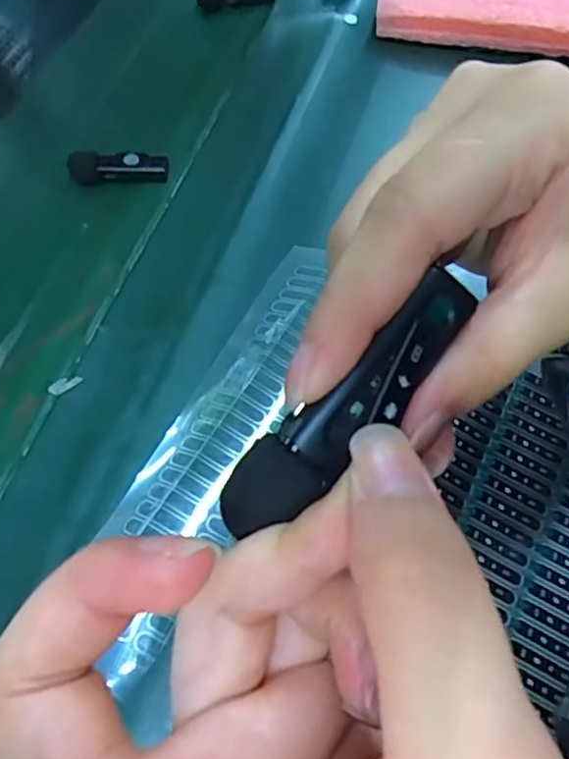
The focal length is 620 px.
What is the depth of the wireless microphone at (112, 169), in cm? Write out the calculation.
Opposite edges: (66, 168), (169, 168)
True size parallel to the image plane ~ 6.8 cm
Apparent size = 169 - 66 = 103 px
Distance from the camera = focal length * true size / apparent size = 620 * 6.8 / 103 = 40.9 cm
